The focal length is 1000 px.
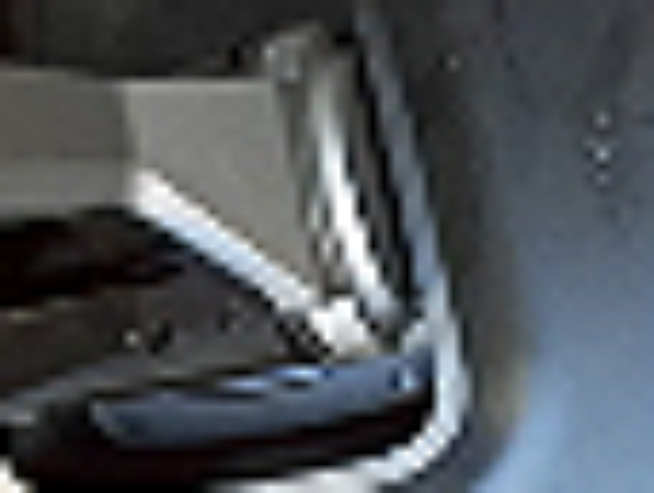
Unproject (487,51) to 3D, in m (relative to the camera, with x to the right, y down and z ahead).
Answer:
(0.065, -0.079, 0.405)

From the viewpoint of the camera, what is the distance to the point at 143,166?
26.4 centimetres

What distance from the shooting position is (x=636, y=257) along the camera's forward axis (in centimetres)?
38.6

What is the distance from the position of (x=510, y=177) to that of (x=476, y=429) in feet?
0.332

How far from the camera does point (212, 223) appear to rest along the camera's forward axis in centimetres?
28.4

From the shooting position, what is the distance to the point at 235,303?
304 millimetres

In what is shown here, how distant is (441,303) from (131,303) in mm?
151

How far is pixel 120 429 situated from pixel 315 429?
100 mm

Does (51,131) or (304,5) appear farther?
(304,5)

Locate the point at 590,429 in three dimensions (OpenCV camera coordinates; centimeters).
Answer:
(10.1, 7.0, 38.9)

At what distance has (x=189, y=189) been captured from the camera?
0.914 ft

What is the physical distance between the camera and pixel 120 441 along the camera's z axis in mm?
489

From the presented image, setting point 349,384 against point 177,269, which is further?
point 349,384

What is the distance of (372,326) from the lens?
0.363 metres

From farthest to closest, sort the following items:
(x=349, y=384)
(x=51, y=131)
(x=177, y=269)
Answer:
(x=349, y=384) → (x=177, y=269) → (x=51, y=131)

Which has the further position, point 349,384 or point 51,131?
point 349,384

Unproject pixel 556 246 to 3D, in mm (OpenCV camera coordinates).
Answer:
(90, 0, 395)

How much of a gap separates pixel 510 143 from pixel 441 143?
2.8cm

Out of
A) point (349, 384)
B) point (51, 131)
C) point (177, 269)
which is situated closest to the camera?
point (51, 131)

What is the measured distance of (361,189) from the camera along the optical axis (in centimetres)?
35.2

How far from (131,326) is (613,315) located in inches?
8.04

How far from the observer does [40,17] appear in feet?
1.649

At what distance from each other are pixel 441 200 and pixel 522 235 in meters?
0.035
